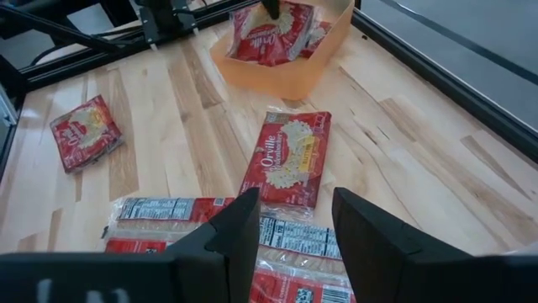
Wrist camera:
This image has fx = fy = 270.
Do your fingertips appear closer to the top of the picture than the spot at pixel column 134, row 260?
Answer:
Yes.
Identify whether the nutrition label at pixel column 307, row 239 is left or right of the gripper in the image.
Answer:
Right.
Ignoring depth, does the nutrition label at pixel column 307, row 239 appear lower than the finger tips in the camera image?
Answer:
Yes.
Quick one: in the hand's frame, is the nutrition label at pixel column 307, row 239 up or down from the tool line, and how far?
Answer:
0.148 meters down.
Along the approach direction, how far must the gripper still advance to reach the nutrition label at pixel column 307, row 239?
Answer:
About 0.167 meters.
